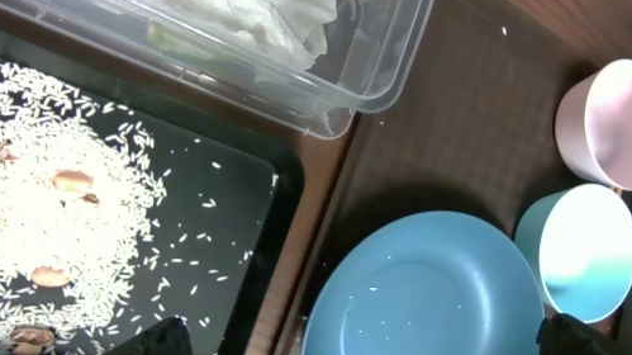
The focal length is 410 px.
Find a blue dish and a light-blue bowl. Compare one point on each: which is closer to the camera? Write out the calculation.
Blue dish: pixel (419, 346), depth ≈ 33.5 cm
Light-blue bowl: pixel (575, 236), depth ≈ 39.3 cm
Depths: 33.5 < 39.3
Closer: blue dish
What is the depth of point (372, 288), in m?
0.319
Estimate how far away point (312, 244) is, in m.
0.308
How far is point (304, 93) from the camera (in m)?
0.284
